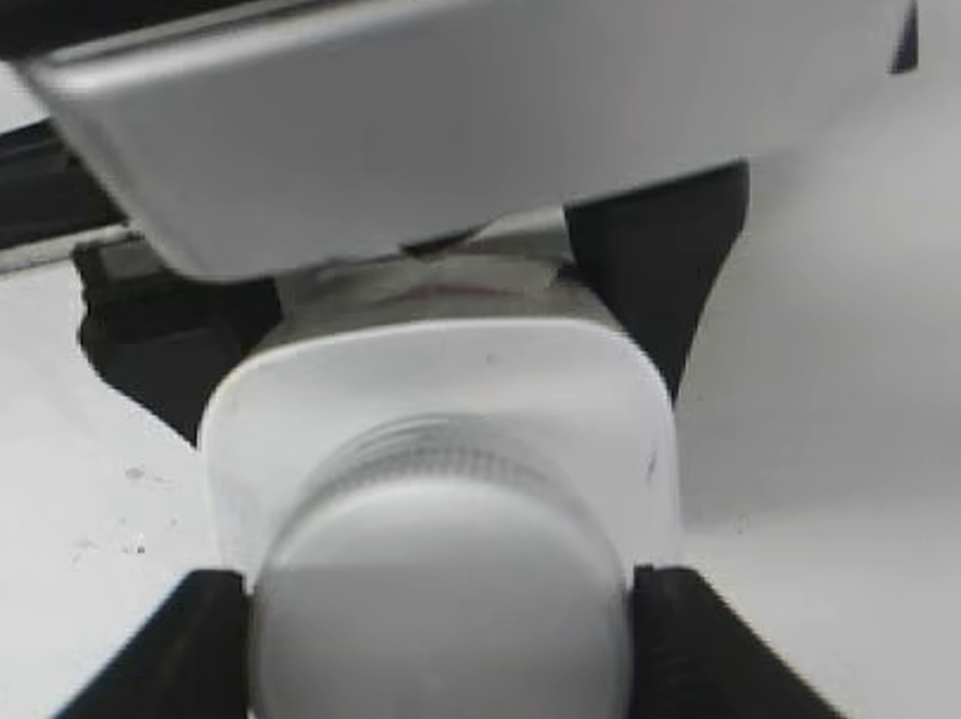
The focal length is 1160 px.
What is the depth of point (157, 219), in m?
0.094
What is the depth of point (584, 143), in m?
0.094
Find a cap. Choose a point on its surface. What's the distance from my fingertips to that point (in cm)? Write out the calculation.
Where the fingertips would meet: at (442, 659), depth ≈ 12.1 cm
Cap: at (437, 684), depth ≈ 10.8 cm
Ahead = object depth - fingertip depth = 10.8 - 12.1 = -1.3 cm
Right of the fingertips ≈ 0.0 cm
Down from the fingertips ≈ 0.0 cm
Straight-line distance = sqrt(ahead^2 + right^2 + down^2) = sqrt((-1.3)^2 + 0.0^2 + 0.0^2) = 1.3 cm
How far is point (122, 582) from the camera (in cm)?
24.4
